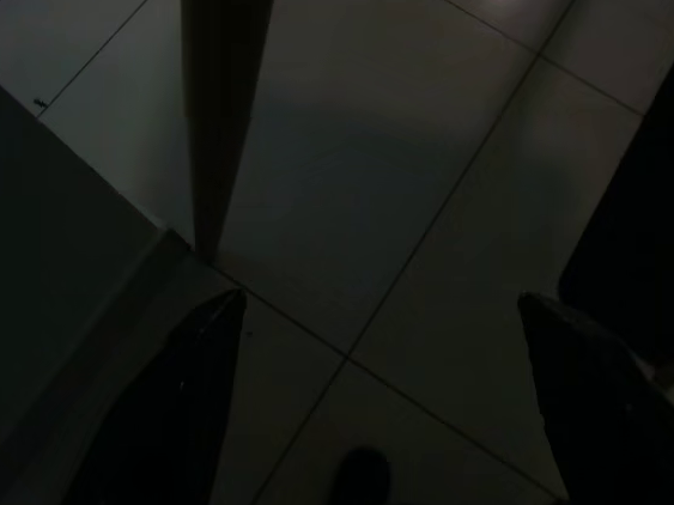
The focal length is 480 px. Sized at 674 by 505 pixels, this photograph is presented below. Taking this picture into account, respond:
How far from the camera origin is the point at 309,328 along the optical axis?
65.0 centimetres

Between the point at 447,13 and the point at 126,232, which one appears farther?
the point at 447,13

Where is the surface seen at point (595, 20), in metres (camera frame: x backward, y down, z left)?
(-0.797, -0.394, -0.440)

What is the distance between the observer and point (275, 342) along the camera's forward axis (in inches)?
25.37

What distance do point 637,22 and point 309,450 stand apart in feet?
2.859

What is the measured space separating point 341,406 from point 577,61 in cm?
67.0

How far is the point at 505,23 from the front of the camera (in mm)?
789

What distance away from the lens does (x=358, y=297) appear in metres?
0.663

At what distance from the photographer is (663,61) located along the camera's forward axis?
0.790 m

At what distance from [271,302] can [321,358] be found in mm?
102

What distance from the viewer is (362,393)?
2.089 feet

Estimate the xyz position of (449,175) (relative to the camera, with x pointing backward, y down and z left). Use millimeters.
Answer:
(-718, -116, -169)

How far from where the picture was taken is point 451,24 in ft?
2.569

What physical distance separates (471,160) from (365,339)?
12.44 inches

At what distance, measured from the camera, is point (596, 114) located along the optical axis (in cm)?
76.6

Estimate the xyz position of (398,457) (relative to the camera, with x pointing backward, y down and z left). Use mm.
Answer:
(-621, 267, -80)

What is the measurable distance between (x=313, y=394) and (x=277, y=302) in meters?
0.131

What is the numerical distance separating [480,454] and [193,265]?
1.504 ft

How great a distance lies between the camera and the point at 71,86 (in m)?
0.752

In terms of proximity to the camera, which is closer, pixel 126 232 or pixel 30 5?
pixel 126 232
